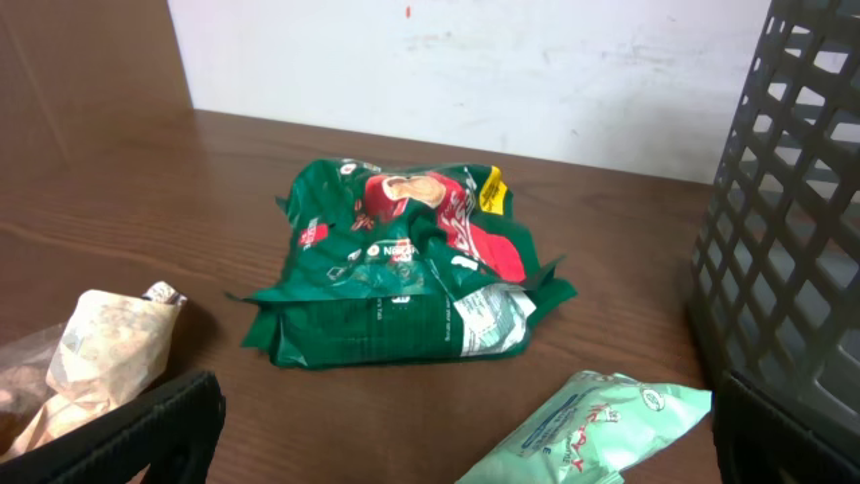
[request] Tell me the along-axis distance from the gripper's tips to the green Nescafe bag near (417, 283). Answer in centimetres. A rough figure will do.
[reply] The forward offset of the green Nescafe bag near (417, 283) from the gripper's fingertips along the tool axis is 17 centimetres.
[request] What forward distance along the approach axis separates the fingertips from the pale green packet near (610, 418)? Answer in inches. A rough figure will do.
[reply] The pale green packet near (610, 418) lies ahead of the gripper tips, along the gripper axis, by 3 inches.
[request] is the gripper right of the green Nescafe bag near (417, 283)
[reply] Yes.
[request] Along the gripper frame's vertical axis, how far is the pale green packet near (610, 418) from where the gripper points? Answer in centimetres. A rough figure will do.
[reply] In the gripper's own frame, the vertical correction needed to align with the pale green packet near (610, 418) is 10 centimetres down.
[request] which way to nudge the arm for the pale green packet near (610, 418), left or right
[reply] The side of the gripper that the pale green packet near (610, 418) is on is the right.
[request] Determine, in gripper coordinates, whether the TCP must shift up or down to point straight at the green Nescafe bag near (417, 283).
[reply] In the gripper frame, pointing straight at the green Nescafe bag near (417, 283) requires the gripper to move down.
